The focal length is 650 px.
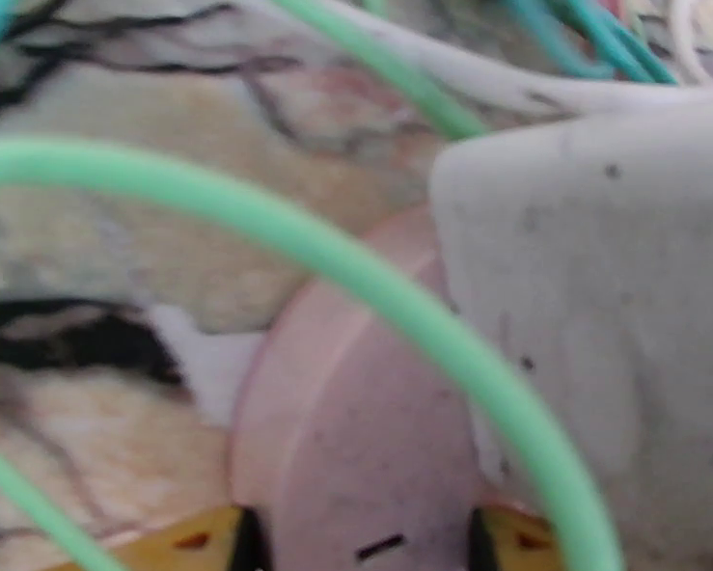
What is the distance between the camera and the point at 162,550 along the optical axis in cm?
7.7

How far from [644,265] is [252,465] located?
66 millimetres

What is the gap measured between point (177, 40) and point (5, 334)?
0.180 feet

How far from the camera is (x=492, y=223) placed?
0.240 ft

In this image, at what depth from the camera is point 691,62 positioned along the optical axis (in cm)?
16.5

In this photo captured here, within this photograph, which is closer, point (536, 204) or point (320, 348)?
point (536, 204)

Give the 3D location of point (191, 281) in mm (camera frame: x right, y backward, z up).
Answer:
(-27, -103, 0)

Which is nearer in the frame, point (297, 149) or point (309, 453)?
point (309, 453)

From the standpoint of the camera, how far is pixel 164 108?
9.7 centimetres

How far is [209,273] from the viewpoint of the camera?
0.342 ft

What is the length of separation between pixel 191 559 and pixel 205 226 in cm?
5.3

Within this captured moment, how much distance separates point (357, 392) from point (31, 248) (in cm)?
5.4

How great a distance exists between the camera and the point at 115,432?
0.324 ft

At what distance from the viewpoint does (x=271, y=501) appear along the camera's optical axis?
0.289 feet

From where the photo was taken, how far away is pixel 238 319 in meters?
0.107

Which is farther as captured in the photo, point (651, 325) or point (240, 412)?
point (240, 412)

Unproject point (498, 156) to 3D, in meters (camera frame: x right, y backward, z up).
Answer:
(0.016, -0.069, 0.014)
